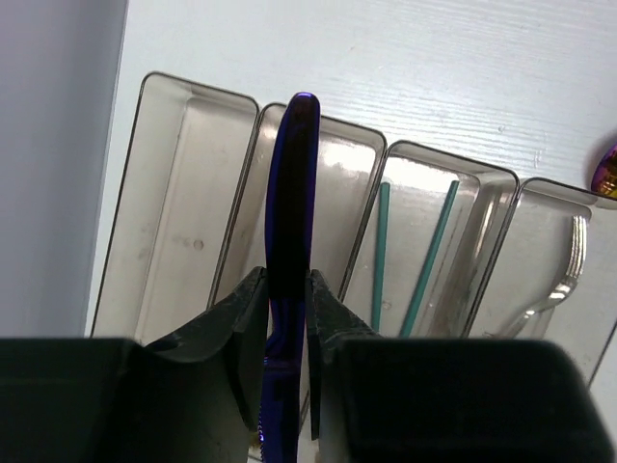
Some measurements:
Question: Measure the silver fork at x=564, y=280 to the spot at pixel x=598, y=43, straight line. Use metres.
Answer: around 0.163 m

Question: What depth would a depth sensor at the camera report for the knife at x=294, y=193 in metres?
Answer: around 0.135 m

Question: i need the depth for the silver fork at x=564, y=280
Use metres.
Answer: around 0.272 m

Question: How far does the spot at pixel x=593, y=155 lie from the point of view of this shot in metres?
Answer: around 0.260 m

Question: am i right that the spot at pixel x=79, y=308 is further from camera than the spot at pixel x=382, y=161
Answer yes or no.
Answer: yes

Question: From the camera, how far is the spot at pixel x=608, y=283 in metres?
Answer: around 0.269 m

